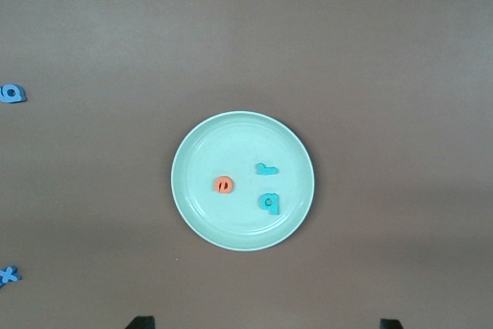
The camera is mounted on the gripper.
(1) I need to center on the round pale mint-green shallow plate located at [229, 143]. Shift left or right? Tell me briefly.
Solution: Hmm, left.
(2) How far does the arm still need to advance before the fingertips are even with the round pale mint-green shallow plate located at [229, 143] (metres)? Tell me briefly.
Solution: About 0.383 m.
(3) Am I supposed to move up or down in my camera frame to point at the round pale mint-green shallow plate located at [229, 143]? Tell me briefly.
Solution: Looks like up.
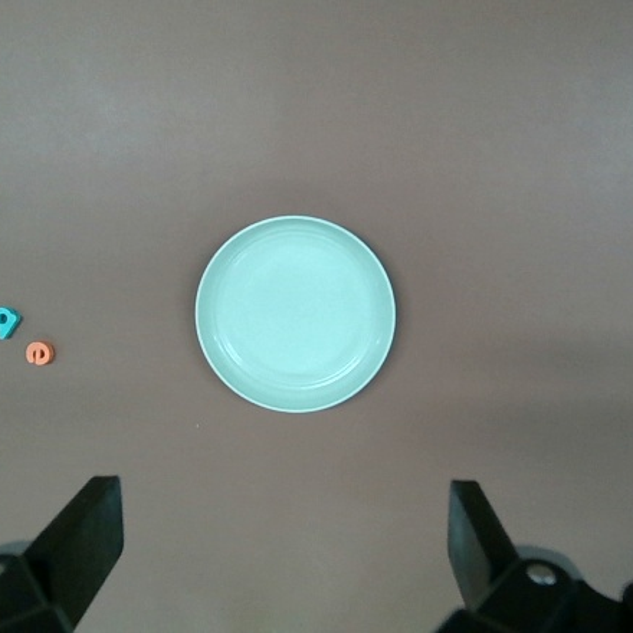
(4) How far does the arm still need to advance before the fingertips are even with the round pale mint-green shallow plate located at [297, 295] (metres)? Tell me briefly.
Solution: About 0.411 m.
